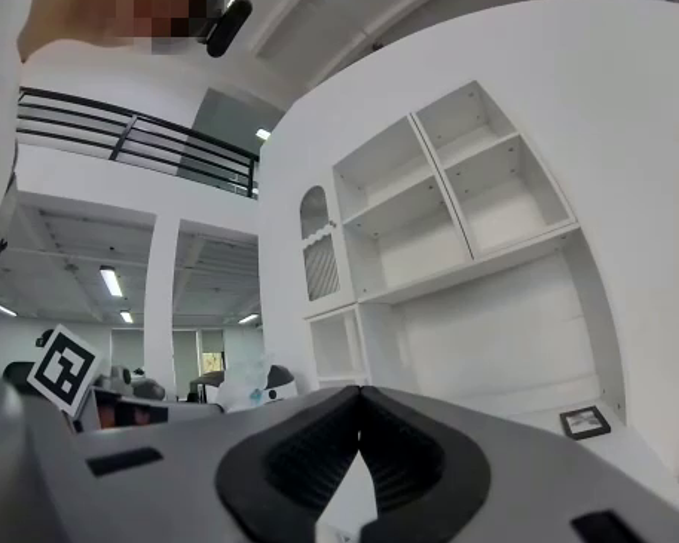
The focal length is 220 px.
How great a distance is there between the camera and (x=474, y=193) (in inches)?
29.43

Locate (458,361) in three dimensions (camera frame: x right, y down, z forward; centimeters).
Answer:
(45.1, 34.4, 74.4)

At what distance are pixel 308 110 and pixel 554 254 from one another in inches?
90.91

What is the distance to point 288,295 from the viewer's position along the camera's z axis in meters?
1.653

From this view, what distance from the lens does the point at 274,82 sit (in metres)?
3.567

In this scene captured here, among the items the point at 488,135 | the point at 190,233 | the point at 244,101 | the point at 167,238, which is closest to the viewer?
the point at 488,135

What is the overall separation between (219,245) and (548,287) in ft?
9.374

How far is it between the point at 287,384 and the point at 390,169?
1.326 meters

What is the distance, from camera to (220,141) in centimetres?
247.6

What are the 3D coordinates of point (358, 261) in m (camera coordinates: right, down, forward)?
(0.074, -0.038, 0.861)

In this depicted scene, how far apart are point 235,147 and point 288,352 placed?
261.6cm

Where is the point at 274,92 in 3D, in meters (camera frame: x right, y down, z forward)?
(-1.250, -3.264, 3.456)

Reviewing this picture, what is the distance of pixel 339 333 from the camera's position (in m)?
1.027

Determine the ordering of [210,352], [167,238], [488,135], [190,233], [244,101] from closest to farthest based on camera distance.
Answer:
[488,135]
[167,238]
[190,233]
[244,101]
[210,352]

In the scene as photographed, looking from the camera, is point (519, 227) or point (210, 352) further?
point (210, 352)

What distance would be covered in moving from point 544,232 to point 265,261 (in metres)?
2.015

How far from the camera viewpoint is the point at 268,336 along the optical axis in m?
1.866

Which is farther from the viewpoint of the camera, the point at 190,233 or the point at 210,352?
the point at 210,352

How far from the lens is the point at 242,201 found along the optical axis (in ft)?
7.578

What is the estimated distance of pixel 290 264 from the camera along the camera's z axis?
169.6 centimetres

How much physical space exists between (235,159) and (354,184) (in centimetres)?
237.7

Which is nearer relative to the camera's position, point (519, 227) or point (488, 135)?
point (519, 227)

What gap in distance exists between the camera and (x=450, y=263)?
794 millimetres
